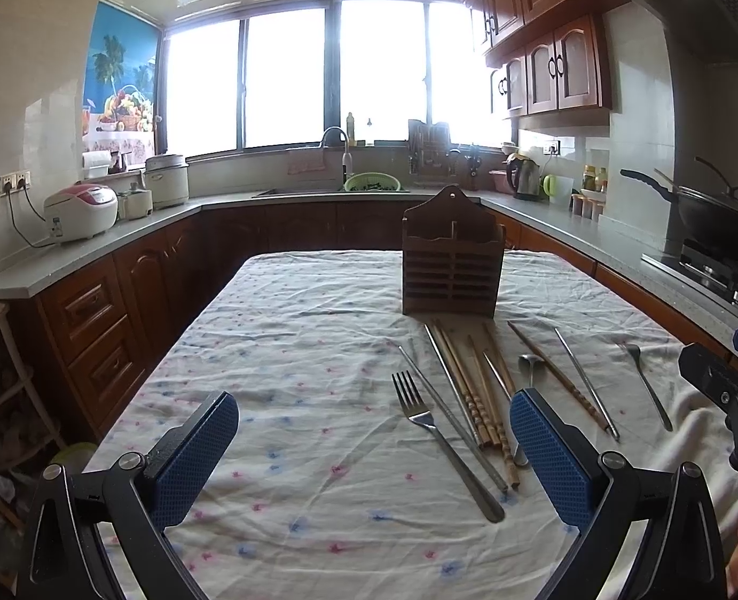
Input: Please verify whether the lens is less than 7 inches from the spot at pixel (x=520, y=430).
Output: yes
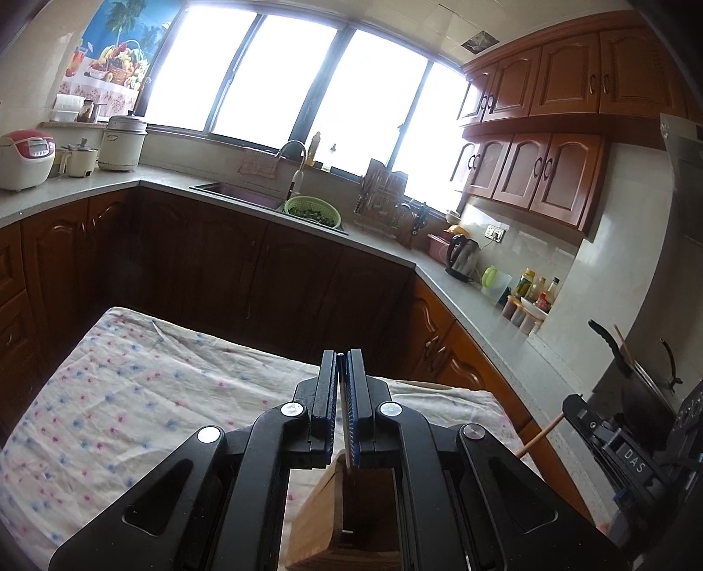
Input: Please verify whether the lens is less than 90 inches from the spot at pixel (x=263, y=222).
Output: yes
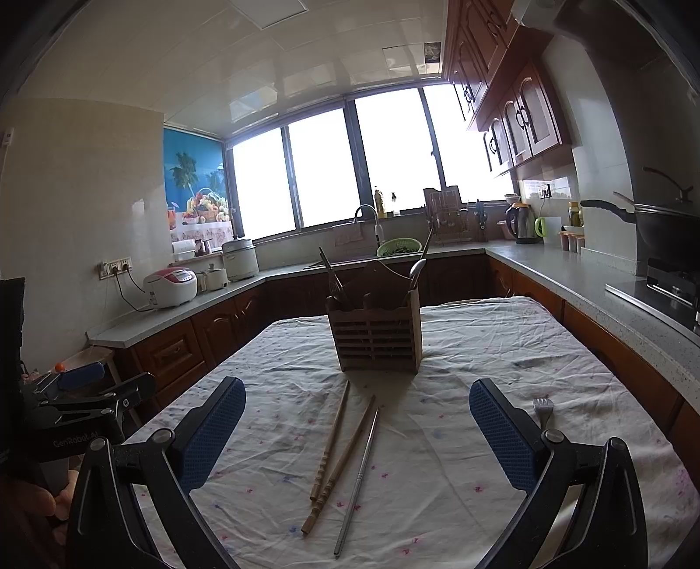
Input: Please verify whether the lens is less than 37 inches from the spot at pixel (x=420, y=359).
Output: yes
